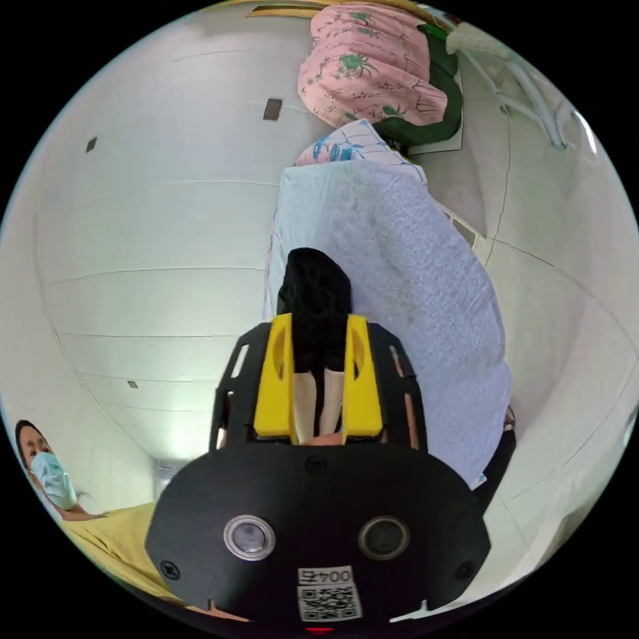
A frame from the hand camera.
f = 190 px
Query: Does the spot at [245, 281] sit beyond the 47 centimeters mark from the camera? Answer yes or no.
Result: Yes
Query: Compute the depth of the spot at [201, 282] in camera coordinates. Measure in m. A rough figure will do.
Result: 1.01 meters
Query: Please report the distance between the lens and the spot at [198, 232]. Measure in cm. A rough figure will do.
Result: 85 centimeters
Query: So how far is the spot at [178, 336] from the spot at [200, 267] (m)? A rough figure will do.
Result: 0.53 meters
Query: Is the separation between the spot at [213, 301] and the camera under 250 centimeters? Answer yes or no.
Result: Yes
